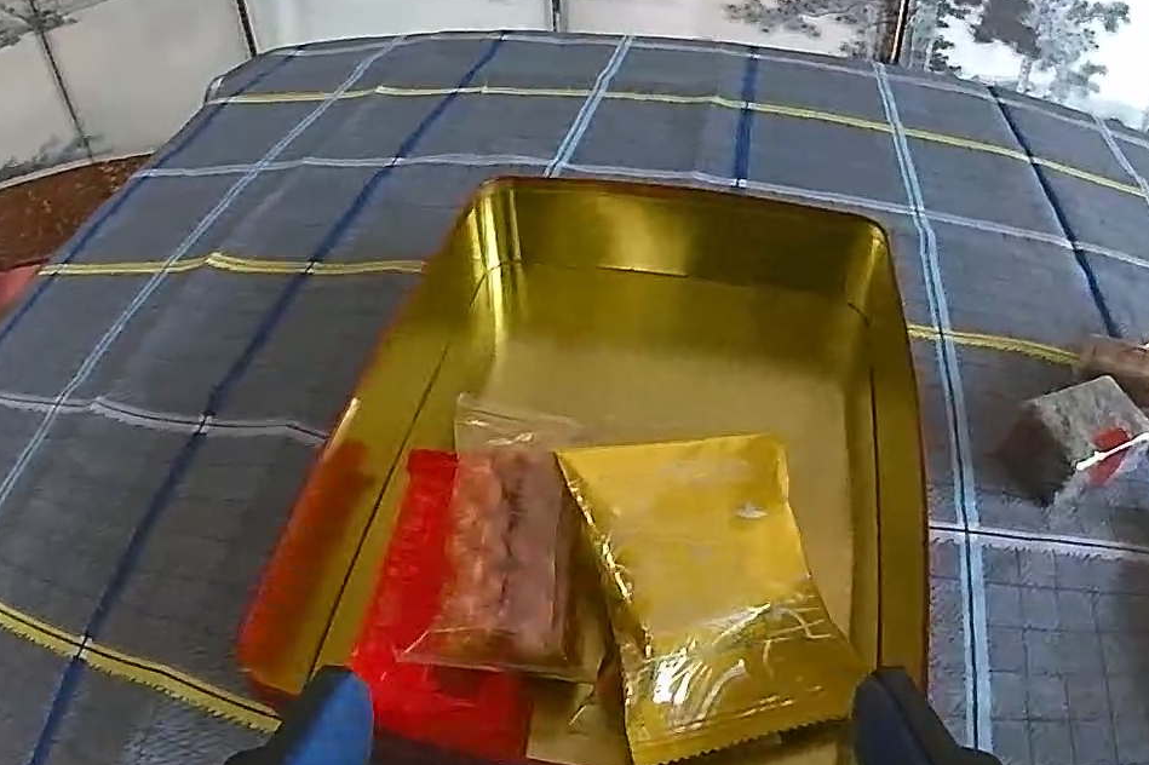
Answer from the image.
Let's figure out how wide the yellow packet seen at (701, 576) is.
[A] 1.2 in [B] 2.2 in [C] 4.0 in [D] 7.5 in
B
